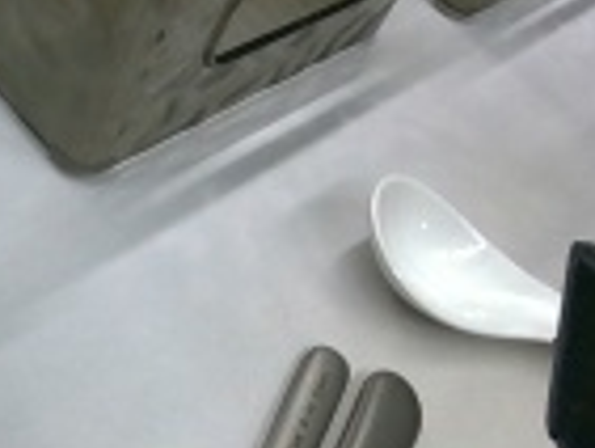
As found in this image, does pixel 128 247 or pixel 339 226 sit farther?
pixel 339 226

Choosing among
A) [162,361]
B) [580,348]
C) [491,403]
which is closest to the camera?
[580,348]

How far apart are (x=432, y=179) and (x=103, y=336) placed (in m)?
0.133

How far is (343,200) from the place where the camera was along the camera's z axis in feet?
0.942

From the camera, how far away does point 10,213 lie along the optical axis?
23.2cm

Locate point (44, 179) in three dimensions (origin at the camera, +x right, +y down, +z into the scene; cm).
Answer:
(-6.9, -1.2, 24.2)

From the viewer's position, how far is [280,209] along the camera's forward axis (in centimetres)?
27.3

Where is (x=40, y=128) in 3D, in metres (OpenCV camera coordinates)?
(-0.071, -0.026, 0.245)

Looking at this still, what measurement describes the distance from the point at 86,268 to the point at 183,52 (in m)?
0.060

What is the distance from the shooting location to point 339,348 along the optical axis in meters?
0.252

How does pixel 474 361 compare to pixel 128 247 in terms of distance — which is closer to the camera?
pixel 128 247

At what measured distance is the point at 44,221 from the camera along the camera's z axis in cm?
23.5

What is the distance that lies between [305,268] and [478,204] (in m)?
0.077

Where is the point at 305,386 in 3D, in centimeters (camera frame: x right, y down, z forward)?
(0.1, 4.2, 23.7)

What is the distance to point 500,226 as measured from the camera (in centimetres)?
31.0

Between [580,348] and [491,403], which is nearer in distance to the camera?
[580,348]

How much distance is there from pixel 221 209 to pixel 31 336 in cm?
7.2

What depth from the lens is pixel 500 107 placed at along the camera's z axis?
34.9 cm

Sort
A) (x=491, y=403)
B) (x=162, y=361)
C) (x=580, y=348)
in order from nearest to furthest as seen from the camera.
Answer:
1. (x=580, y=348)
2. (x=162, y=361)
3. (x=491, y=403)

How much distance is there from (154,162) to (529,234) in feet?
0.420

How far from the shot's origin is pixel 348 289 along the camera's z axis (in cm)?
26.6

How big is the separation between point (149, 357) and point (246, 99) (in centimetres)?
10.3

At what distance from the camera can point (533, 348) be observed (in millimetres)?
283
